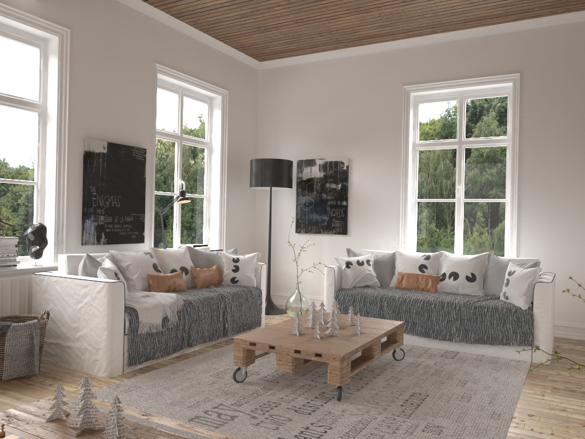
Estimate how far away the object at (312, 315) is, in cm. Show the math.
Opposite edges: (314, 301), (306, 327)
Physical size ≈ 19.4 cm
Apparent size = √((314 - 306)² + (327 - 301)²) = 27 px
Focal length ≈ 510 px
Depth = focal length × physical size / apparent size = 510 × 19.4 / 27 = 366.4 cm
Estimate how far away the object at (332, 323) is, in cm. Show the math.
Opposite edges: (334, 308), (325, 334)
Physical size ≈ 18.9 cm
Apparent size = √((334 - 325)² + (334 - 308)²) = 28 px
Depth = focal length × physical size / apparent size = 510 × 18.9 / 28 = 344.2 cm
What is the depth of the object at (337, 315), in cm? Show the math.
Opposite edges: (334, 300), (328, 327)
Physical size ≈ 20.5 cm
Apparent size = √((334 - 328)² + (327 - 300)²) = 28 px
Depth = focal length × physical size / apparent size = 510 × 20.5 / 28 = 373.4 cm
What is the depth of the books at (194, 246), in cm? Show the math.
Opposite edges: (179, 246), (208, 246)
Physical size ≈ 31.8 cm
Apparent size = 208 - 179 = 29 px
Depth = focal length × physical size / apparent size = 510 × 31.8 / 29 = 559.2 cm
